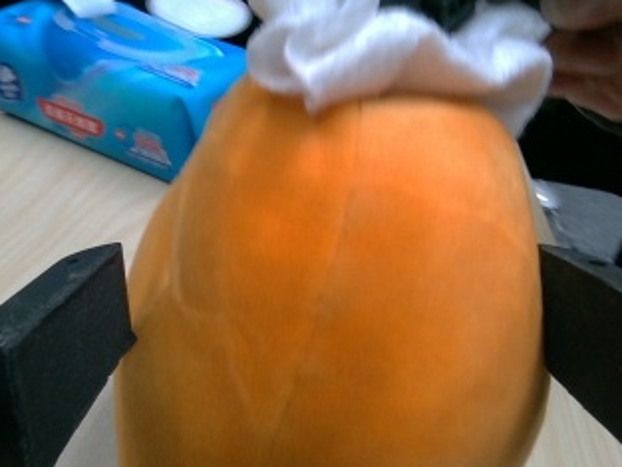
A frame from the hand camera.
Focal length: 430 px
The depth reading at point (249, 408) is 7.3 cm.
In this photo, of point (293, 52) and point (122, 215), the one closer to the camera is point (293, 52).
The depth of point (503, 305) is 7.8 cm.
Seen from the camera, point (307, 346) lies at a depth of 7.0 cm.
